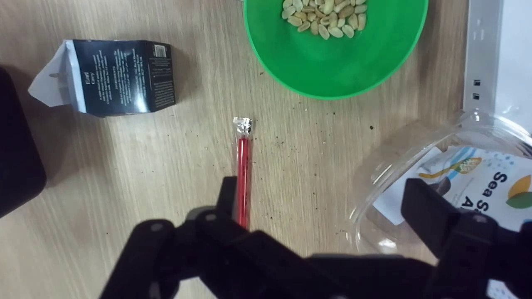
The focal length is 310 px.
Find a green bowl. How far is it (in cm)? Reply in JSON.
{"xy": [331, 69], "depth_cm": 32.0}
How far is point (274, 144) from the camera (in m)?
0.37
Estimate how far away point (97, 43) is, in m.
0.28
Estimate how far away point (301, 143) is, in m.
0.37
